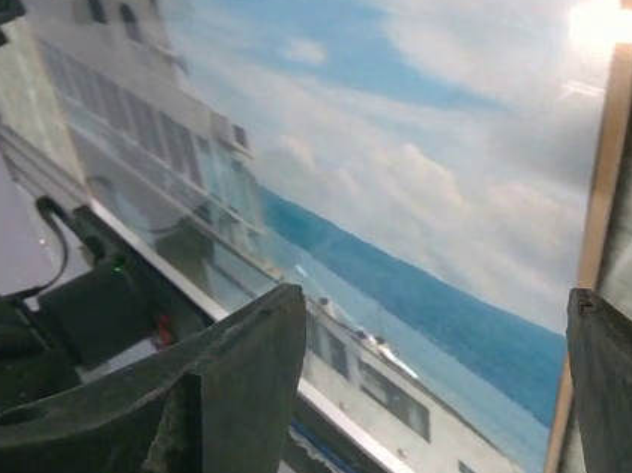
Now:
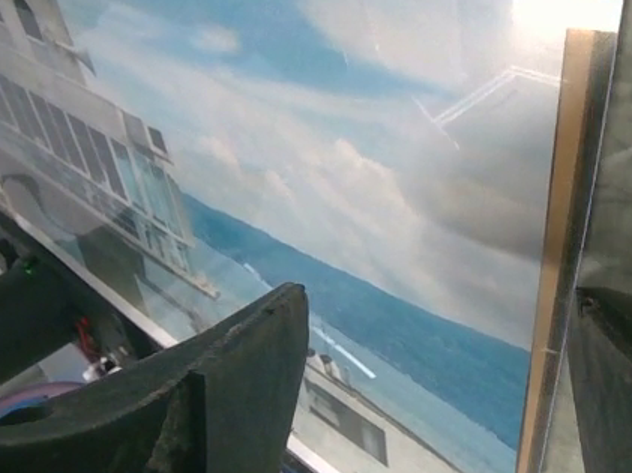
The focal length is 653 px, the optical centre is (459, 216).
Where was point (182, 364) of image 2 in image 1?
on the gripper
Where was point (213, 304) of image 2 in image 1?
hidden
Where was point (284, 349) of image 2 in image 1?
on the gripper
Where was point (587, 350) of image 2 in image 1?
on the gripper
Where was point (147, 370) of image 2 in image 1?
on the gripper
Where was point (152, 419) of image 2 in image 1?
on the gripper
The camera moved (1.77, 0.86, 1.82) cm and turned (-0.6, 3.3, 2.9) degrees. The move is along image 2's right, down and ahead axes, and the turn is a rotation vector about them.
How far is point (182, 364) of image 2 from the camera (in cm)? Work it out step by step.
Match in image 1: it moves with the camera, so can't triangulate
Estimated depth ~ 9.4 cm
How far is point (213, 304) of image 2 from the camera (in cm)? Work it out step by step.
Match in image 1: hidden, so can't triangulate
Estimated depth ~ 28.6 cm
